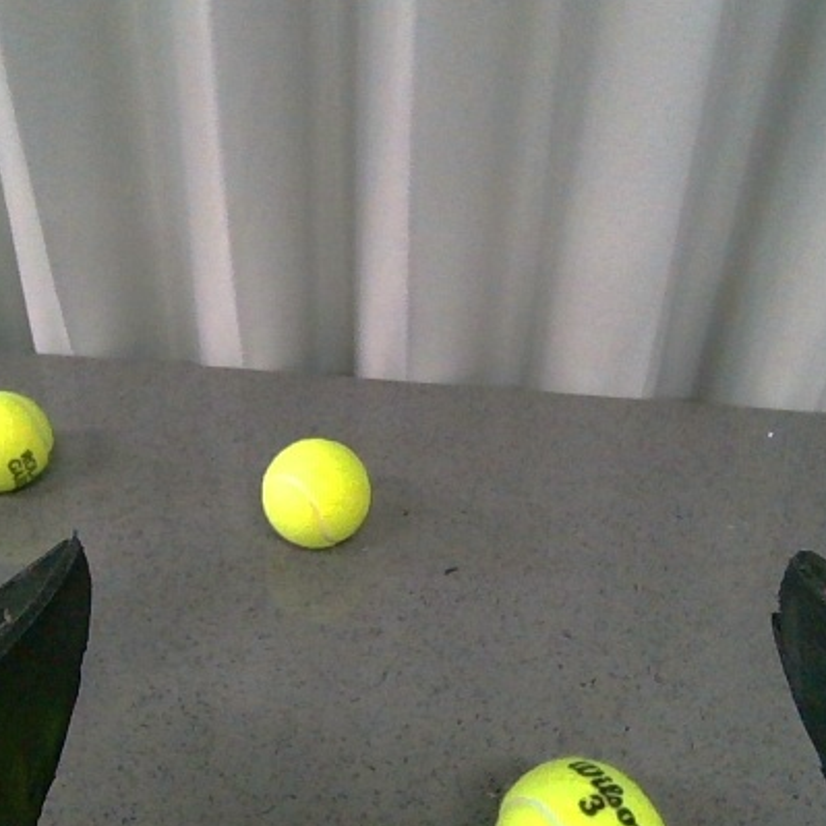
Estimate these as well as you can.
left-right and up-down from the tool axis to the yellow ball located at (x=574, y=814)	Right by 8 cm; down by 23 cm
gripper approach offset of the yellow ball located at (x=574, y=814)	11 cm
